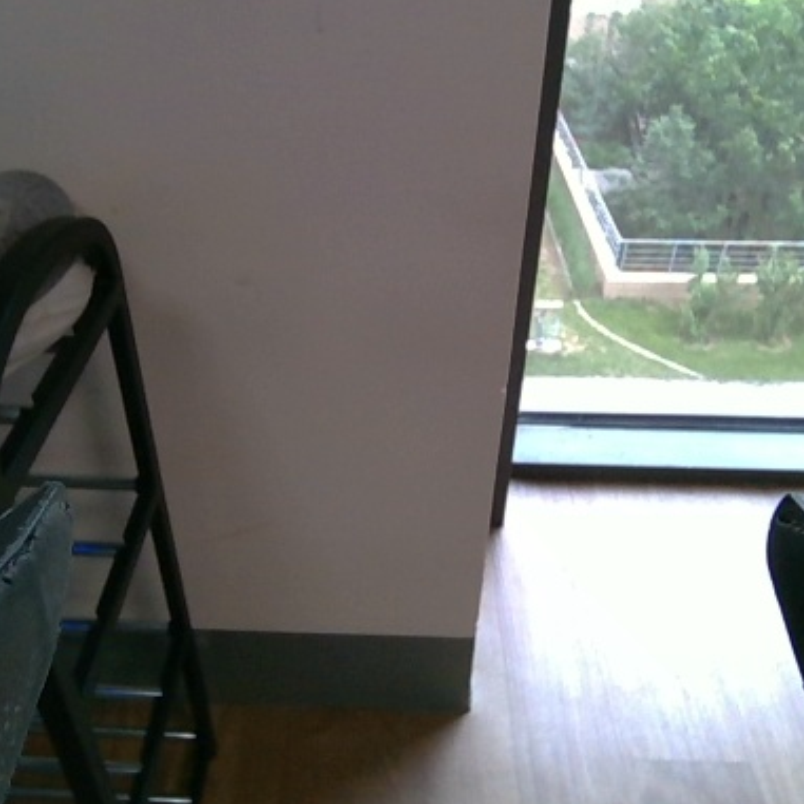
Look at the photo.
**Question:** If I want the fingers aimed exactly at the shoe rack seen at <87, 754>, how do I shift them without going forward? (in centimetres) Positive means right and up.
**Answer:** [-14.4, -33.3]

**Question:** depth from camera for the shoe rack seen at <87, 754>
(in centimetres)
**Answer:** 42.7

